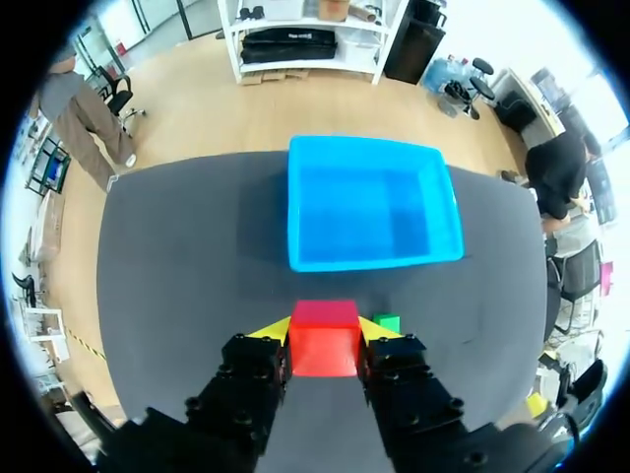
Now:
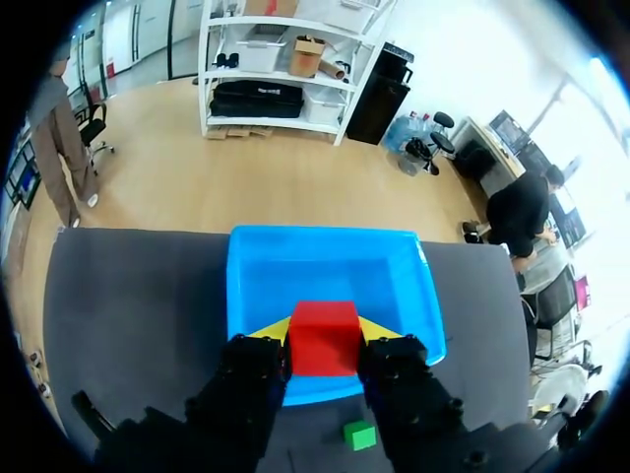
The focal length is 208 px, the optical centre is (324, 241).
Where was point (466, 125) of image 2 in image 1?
[506, 75]
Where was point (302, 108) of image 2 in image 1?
[337, 50]
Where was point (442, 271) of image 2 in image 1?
[468, 195]
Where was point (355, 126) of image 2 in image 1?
[393, 66]
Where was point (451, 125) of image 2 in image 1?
[491, 72]
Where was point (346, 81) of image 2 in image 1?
[379, 23]
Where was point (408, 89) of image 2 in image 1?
[443, 32]
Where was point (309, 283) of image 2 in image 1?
[352, 187]
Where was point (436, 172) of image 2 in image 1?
[476, 117]
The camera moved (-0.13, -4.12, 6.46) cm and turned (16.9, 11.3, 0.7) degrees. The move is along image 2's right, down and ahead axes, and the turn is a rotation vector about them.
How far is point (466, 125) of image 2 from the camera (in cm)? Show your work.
Same point in image 1: (506, 75)
Lens distortion: too large to triangulate
Depth ≈ 170.0 cm
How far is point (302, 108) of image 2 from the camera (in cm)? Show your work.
Same point in image 1: (337, 50)
Lens distortion: too large to triangulate
Depth ≈ 139.2 cm
